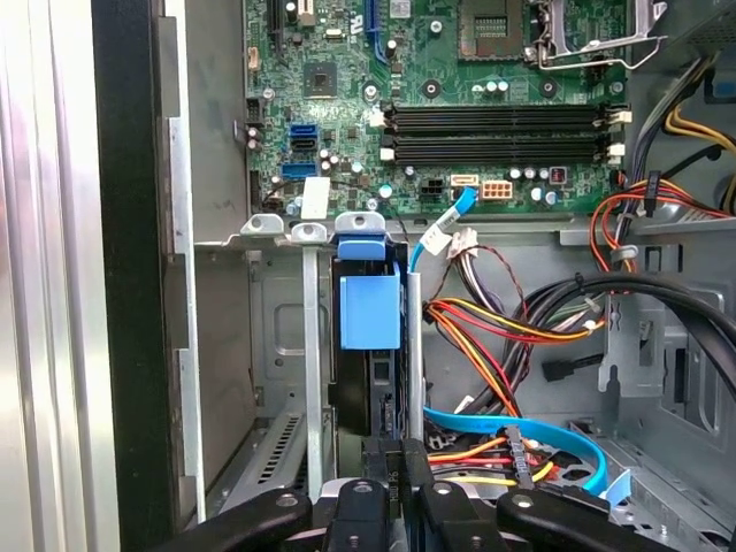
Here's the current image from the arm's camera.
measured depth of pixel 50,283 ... 0.324 m
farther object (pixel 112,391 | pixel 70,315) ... Pixel 70,315
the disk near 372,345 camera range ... 0.161 m
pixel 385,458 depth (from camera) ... 0.142 m
